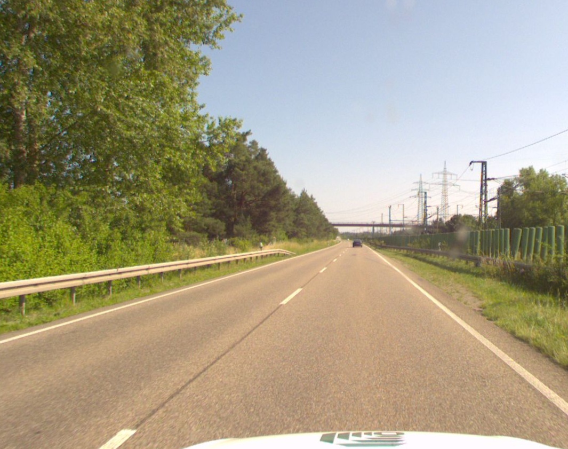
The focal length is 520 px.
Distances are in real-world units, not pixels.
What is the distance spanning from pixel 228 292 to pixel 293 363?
30.9ft

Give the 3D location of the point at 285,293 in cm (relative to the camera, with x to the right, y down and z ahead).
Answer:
(12, 194, 1480)

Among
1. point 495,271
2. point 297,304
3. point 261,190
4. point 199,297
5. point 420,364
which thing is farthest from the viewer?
point 261,190

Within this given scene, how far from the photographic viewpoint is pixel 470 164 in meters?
50.1

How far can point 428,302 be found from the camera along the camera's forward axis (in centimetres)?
1175

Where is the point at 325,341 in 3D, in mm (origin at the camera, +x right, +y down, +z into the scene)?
(654, 1728, 7669)

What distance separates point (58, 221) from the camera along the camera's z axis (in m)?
17.3

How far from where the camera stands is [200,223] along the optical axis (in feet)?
217

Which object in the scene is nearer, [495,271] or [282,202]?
[495,271]

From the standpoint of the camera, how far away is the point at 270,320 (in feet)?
32.5

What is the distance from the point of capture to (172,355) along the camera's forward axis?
7.19 meters

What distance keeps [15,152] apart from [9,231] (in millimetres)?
7620

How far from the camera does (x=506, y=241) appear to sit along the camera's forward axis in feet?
64.3

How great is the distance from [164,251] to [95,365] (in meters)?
18.0

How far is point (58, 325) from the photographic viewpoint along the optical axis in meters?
10.3

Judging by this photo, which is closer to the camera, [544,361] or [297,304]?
[544,361]

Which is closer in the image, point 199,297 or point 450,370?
point 450,370

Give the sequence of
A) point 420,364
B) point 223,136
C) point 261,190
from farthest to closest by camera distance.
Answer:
point 261,190
point 223,136
point 420,364

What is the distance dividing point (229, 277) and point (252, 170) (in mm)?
49496

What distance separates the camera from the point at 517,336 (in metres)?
7.53

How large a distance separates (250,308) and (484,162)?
43555 millimetres

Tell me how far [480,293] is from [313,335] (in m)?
7.07

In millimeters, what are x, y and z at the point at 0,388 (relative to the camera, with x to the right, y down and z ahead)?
(-2892, 1686, 5824)
